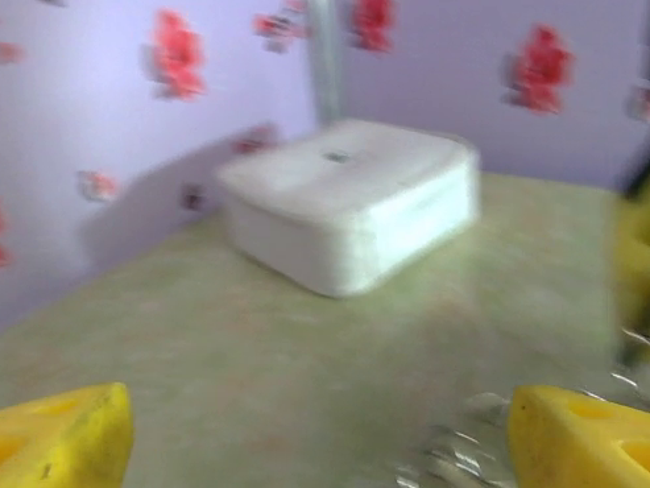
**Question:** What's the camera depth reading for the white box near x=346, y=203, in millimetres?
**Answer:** 504 mm

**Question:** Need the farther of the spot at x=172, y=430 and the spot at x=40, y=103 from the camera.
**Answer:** the spot at x=40, y=103

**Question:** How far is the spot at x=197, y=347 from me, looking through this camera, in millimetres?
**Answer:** 491 mm

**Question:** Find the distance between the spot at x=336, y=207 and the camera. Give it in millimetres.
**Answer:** 501 mm

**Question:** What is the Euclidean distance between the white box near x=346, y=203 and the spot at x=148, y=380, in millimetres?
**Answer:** 242 mm

